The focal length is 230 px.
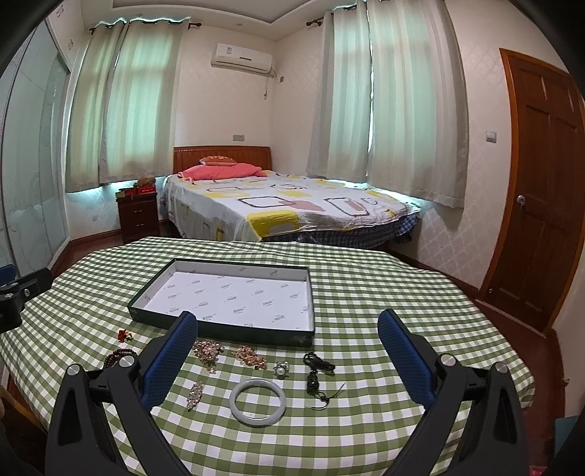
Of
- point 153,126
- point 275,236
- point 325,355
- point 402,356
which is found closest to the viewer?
point 402,356

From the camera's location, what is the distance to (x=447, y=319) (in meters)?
0.38

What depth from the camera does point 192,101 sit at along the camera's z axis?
212.0 cm

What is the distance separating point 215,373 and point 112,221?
265.1cm

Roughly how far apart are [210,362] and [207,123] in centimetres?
287.3

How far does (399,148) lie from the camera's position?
4.852 ft

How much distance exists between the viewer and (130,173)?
1933 millimetres

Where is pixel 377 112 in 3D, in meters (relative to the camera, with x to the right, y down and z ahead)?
(0.786, -1.195, 1.536)

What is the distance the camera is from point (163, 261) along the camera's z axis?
22.23 inches

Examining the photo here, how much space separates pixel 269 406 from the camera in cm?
22.6

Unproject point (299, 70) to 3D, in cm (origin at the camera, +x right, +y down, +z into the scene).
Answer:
(17.5, -230.2, 216.9)

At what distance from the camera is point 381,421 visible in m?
0.20

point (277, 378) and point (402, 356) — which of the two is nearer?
point (402, 356)

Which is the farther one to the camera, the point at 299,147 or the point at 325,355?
the point at 299,147

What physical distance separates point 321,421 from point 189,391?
0.17 meters

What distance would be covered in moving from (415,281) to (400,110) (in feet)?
5.18

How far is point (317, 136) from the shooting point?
6.917 feet
